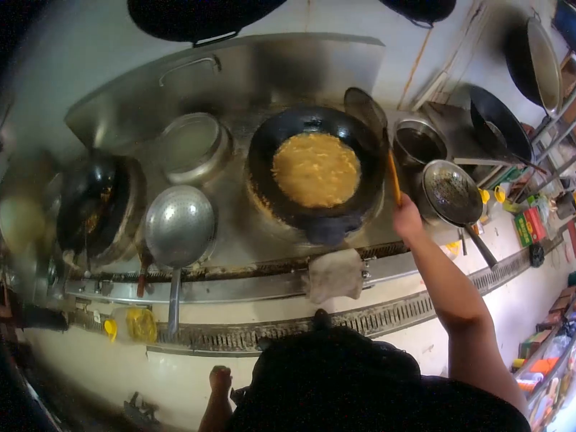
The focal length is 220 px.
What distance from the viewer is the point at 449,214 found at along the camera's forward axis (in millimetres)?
622

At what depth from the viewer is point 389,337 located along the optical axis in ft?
3.89

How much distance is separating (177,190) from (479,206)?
1147 mm

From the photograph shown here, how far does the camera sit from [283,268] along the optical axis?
69.1 cm

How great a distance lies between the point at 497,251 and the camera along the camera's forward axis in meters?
1.35

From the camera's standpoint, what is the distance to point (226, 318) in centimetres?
129.5

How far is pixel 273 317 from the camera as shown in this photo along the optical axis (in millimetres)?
1310

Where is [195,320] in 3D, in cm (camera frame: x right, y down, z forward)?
(-64.1, 68.7, 127.3)

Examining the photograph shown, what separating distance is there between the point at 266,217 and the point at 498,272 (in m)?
2.11

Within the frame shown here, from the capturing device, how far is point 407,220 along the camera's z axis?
17.01 inches

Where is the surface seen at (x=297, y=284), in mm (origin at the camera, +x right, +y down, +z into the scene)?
(25, 210, 663)

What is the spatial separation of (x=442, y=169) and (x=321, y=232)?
0.54 meters

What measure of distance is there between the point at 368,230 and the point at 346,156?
28.2cm

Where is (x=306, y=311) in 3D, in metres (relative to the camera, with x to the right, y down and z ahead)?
(0.110, 0.622, 1.342)

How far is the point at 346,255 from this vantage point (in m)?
0.61

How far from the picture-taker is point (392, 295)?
1.33 meters
